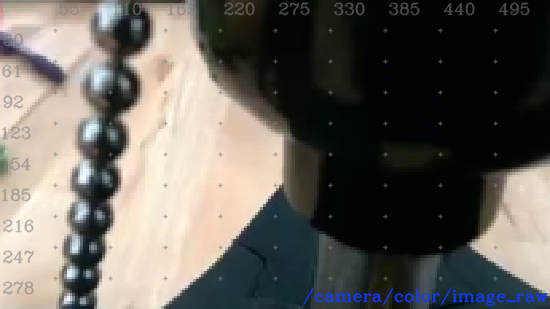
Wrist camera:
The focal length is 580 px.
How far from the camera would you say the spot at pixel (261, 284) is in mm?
Approximately 64 millimetres
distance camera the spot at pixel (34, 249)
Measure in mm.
Approximately 239 millimetres
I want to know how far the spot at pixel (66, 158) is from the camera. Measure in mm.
Approximately 291 millimetres
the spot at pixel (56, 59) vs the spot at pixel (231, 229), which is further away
The spot at pixel (56, 59)
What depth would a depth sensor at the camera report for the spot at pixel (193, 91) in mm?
Approximately 347 millimetres
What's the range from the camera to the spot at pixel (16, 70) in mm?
Approximately 365 millimetres
